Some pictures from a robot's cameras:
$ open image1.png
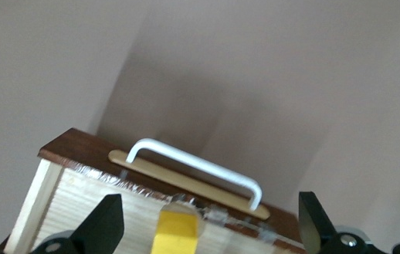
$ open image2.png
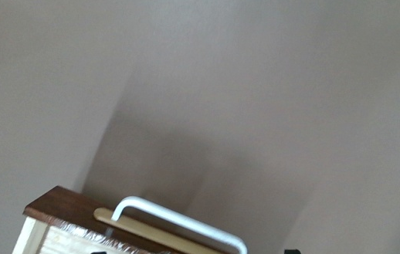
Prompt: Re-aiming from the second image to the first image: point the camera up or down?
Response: down

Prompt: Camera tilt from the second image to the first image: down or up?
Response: down

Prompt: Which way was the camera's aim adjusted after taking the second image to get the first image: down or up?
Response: down

